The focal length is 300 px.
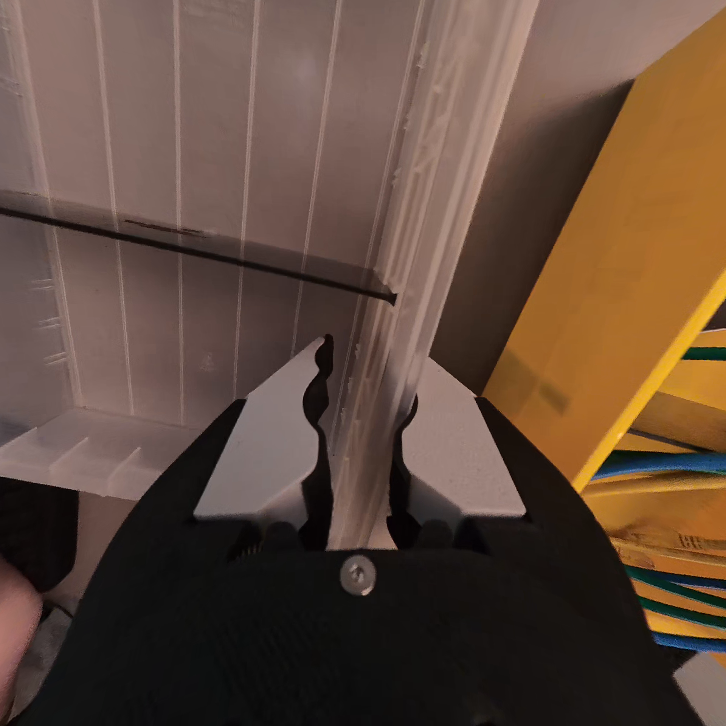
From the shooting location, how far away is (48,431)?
199mm

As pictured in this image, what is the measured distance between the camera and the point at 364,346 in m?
0.153

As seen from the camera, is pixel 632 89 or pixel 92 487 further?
pixel 92 487

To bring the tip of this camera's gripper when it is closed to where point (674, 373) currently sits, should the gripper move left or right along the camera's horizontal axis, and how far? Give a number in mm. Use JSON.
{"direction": "right", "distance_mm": 192}

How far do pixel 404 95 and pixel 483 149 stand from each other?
10.8 centimetres

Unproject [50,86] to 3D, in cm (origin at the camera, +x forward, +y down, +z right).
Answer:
(14.4, -13.1, -14.8)

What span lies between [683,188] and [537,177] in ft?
0.248

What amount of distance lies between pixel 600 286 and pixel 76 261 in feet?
0.857

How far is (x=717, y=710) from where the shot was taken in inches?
12.94

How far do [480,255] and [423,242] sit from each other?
0.325 feet

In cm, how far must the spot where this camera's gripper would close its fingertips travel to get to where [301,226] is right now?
7.0

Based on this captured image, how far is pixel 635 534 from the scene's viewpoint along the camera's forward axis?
0.748 feet

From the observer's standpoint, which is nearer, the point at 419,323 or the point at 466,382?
the point at 419,323

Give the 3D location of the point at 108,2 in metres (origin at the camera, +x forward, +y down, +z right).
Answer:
(0.133, -0.157, -0.111)

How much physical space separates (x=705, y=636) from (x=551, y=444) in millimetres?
213

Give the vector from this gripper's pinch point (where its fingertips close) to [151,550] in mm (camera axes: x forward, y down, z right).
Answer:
(-97, 47, -38)

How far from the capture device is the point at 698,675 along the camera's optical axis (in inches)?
12.09

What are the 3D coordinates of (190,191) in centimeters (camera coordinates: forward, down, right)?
(16.0, -9.0, -9.1)

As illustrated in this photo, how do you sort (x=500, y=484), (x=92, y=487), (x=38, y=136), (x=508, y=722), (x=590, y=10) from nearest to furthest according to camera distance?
1. (x=508, y=722)
2. (x=500, y=484)
3. (x=590, y=10)
4. (x=38, y=136)
5. (x=92, y=487)

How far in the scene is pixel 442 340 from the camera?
0.186 m

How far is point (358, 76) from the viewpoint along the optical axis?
14.0 centimetres

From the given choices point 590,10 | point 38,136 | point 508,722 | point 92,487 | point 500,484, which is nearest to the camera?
point 508,722

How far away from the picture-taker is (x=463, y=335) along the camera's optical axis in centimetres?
18.4

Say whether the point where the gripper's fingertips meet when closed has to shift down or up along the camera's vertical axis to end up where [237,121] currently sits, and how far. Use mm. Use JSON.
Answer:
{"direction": "up", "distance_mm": 105}

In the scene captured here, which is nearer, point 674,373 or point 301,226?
point 301,226

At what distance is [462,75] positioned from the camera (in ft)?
0.253

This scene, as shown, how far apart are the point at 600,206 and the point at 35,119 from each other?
0.878ft
